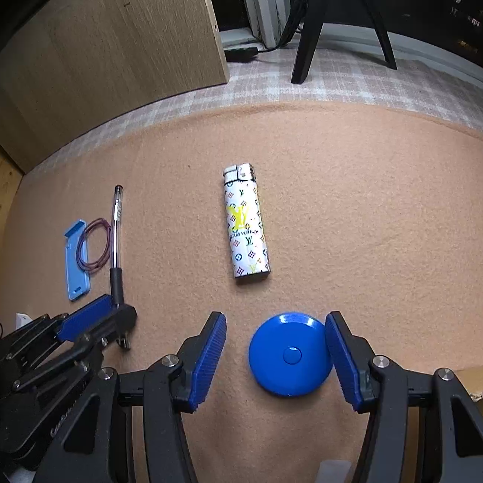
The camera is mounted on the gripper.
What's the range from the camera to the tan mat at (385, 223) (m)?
0.143m
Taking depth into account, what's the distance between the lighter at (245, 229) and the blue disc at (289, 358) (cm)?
8.2cm
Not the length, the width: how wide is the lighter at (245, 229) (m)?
0.023m
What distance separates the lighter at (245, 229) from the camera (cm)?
14.3cm
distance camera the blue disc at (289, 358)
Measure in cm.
11.9cm
